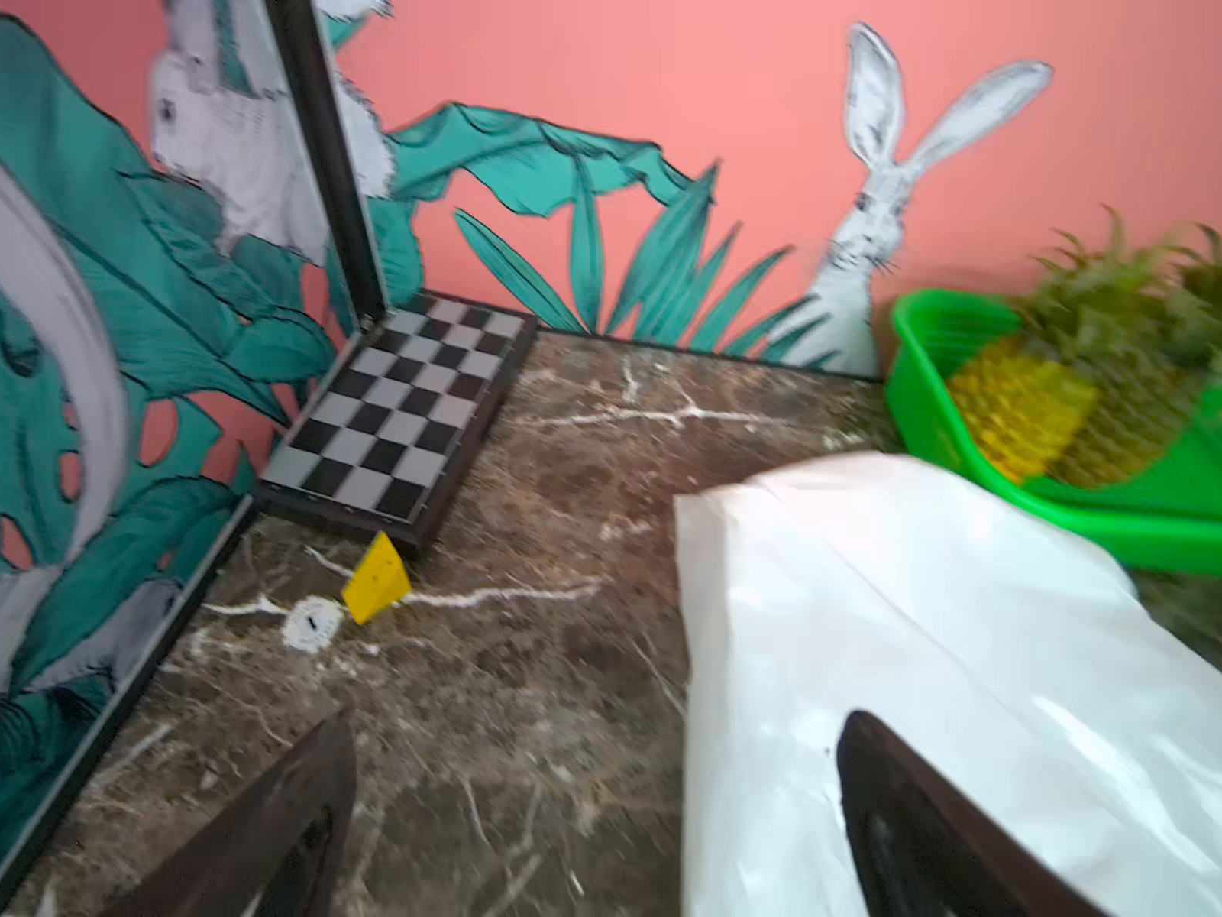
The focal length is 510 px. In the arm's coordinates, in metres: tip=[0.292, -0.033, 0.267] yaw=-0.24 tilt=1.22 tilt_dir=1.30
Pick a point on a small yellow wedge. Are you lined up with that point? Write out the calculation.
Small yellow wedge: pixel (376, 590)
Where the gripper would land if lowered vertically: (544, 879)
Offset right in the picture ≈ -0.126 m
Offset up in the picture ≈ 0.145 m
Picture right, in the arm's axes = (cos(yaw), sin(yaw)) = (cos(-0.24), sin(-0.24)) = (0.971, -0.238)
Picture up, in the arm's axes = (-sin(yaw), cos(yaw)) = (0.238, 0.971)
Move = offset right · picture right + offset up · picture up = -0.126 · (0.971, -0.238) + 0.145 · (0.238, 0.971) = (-0.088, 0.171) m
Target = tip + move = (0.292, -0.033) + (-0.088, 0.171) = (0.204, 0.138) m
Distance to move = √((-0.088)² + 0.171²) = 0.192 m
Lined up (within 0.02 m)? 0.192 ≥ 0.02, so no
